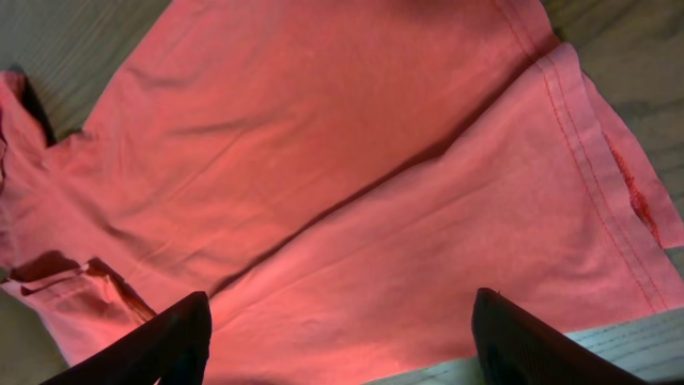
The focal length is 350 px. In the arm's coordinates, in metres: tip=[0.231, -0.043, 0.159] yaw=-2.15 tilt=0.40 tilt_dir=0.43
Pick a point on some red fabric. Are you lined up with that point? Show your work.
Red fabric: pixel (276, 103)
Where the gripper would land: (417, 195)
Gap right in the image ≈ -0.115 m
Gap up in the image ≈ 0.062 m
Image right, in the arm's axes = (cos(yaw), sin(yaw)) = (cos(-2.15), sin(-2.15)) = (-0.547, -0.837)
Image up, in the arm's axes = (-sin(yaw), cos(yaw)) = (0.837, -0.547)
Move = gap right × image right + gap up × image up = -0.115 × (-0.547, -0.837) + 0.062 × (0.837, -0.547) = (0.115, 0.062) m
New position = tip + move = (0.231, -0.043) + (0.115, 0.062) = (0.346, 0.019) m
Length of the move = √(0.115² + 0.062²) = 0.131 m
Lined up (within 0.02 m)? 0.131 ≥ 0.02, so no
